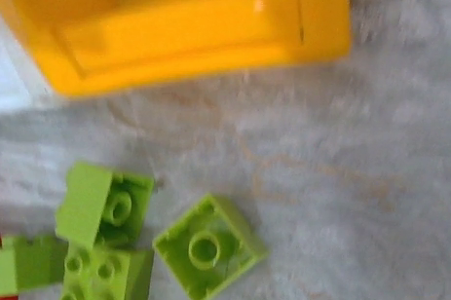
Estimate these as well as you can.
For a loop over y counting up from 0 in top-left-origin pixel coordinates, which is reached first, the green brick at pixel (13, 268) or the lime green lego at pixel (101, 212)? Answer in JSON.
Answer: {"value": "the lime green lego"}
Suppose the lime green lego at pixel (101, 212) is centered in the frame; which way should the camera turn to center the green brick at pixel (13, 268) instead, right or left? Answer in JSON.
Answer: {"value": "left"}
With a barrier placed midway between the lime green lego at pixel (101, 212) and the green brick at pixel (13, 268), which side of it in the image, right or left, would the arm reach to grab the green brick at pixel (13, 268)? Answer in JSON.
Answer: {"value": "left"}
